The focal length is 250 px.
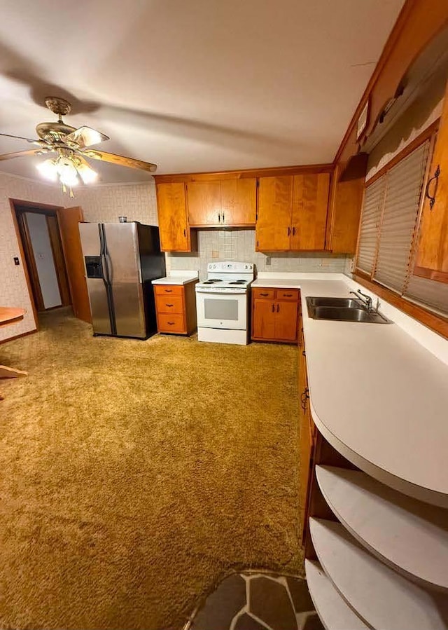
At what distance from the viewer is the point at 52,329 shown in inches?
167

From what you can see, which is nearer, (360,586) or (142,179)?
(360,586)

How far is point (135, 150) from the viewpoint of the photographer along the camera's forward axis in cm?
261

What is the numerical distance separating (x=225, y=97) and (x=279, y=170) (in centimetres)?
176

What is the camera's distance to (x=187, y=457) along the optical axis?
1690mm

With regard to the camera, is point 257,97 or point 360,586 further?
point 257,97

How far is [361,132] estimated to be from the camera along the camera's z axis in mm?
1631

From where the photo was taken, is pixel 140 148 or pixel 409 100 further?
pixel 140 148

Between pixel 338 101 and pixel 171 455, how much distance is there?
104 inches

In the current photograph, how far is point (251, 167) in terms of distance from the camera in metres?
3.22

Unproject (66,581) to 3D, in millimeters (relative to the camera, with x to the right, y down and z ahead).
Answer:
(-670, 1131, 1076)

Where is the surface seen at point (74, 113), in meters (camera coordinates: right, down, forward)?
(-1.11, -1.49, 1.88)

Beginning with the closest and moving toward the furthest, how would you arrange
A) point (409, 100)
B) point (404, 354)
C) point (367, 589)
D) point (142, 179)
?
1. point (367, 589)
2. point (404, 354)
3. point (409, 100)
4. point (142, 179)

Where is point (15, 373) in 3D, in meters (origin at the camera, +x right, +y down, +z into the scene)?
(-2.28, 0.63, 2.77)

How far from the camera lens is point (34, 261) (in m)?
5.11

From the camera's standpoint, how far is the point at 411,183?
165 cm

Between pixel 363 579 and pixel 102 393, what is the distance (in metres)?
2.31

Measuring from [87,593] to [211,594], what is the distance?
506mm

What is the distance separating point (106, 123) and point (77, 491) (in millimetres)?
2618

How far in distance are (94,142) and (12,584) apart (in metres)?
2.46

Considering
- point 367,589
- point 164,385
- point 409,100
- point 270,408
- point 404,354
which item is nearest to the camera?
point 367,589

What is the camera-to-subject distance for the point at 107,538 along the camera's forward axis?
1.23 meters

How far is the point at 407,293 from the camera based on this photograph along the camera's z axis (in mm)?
1619
